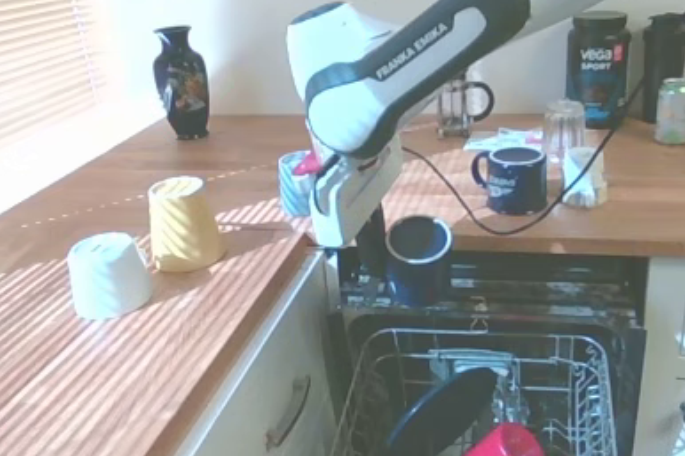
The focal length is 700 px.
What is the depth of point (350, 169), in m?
0.82
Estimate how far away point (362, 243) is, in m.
0.90
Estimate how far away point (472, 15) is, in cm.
59.0
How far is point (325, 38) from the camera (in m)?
0.75
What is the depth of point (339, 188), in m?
0.80
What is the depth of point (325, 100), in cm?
67.4
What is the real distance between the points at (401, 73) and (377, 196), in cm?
27.5
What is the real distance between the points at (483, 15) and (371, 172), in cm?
32.9
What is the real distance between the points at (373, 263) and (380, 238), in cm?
3.5
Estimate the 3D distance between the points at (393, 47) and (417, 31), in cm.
2.9
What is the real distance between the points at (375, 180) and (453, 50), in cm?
30.0
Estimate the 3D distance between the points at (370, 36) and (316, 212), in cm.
20.5
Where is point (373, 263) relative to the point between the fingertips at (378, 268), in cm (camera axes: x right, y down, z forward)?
-0.7, -0.9, -1.6
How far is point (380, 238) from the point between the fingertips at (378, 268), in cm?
4.8
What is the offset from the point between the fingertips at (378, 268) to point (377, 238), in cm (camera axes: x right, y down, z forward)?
-0.2, -4.2, -3.4
